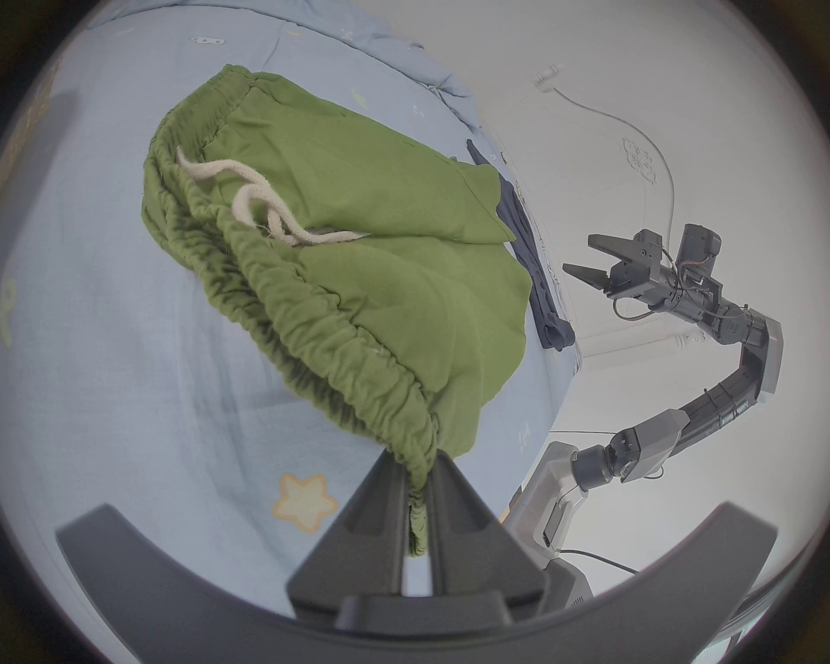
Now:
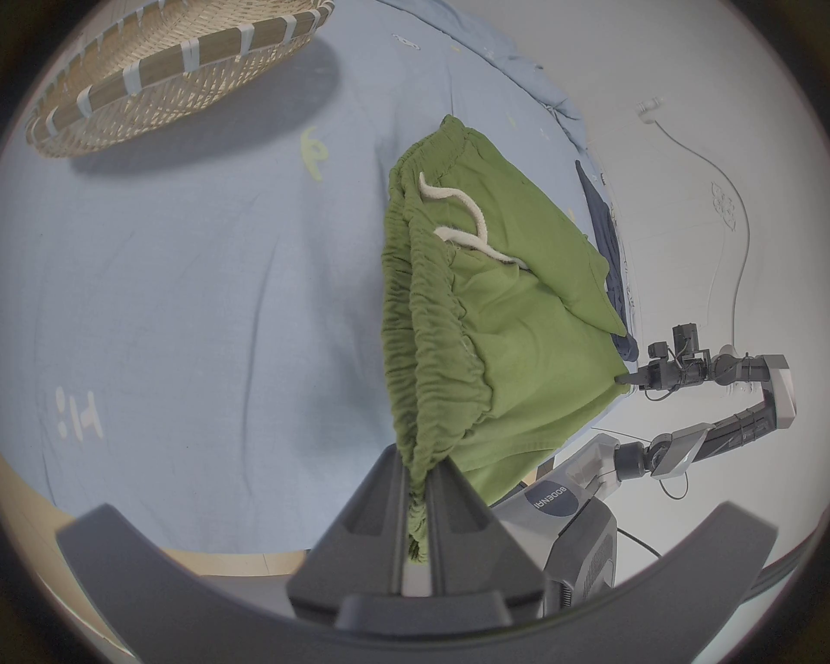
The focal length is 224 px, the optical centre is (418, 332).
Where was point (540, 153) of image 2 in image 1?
[406, 132]
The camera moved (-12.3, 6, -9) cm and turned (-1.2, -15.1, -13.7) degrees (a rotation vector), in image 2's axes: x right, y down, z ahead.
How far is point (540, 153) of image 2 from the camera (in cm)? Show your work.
In image 1: (406, 132)
Lens distortion: too large to triangulate
Depth by eye ~ 35.2 cm
